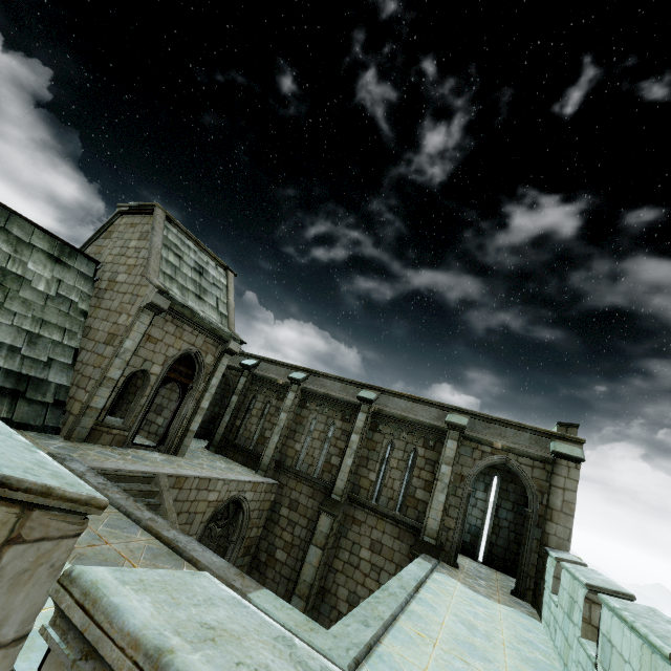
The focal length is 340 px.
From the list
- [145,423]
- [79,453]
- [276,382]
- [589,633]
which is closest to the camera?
[589,633]

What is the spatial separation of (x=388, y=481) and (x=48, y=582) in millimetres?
12765

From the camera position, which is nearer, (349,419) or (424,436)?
(424,436)

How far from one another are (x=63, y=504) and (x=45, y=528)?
0.13 m

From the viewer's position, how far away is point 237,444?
16.3 m

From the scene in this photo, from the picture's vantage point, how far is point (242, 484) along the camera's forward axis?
497 inches

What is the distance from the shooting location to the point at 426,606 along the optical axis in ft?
22.5

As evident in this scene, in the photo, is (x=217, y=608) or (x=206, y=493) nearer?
(x=217, y=608)

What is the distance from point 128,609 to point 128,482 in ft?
31.6

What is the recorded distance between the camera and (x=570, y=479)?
34.7ft

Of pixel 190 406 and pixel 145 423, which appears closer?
pixel 190 406

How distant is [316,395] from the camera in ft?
51.4

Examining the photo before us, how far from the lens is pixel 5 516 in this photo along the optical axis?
1.52 m

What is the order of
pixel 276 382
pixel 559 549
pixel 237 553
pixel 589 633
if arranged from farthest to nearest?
pixel 276 382, pixel 237 553, pixel 559 549, pixel 589 633

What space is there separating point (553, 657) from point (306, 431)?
10.5 meters

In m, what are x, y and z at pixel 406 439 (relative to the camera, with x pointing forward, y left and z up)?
(13.54, -2.86, -4.21)

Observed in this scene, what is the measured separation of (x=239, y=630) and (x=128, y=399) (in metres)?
16.6

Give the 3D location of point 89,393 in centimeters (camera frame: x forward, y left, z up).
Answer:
(958, 702, -166)

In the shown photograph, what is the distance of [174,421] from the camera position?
1238 cm

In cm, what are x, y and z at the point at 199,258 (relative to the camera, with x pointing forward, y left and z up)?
(1425, 577, 327)

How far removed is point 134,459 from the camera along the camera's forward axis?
984cm

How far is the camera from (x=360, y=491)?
13.4 m

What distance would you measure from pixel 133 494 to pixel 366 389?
9.20 meters
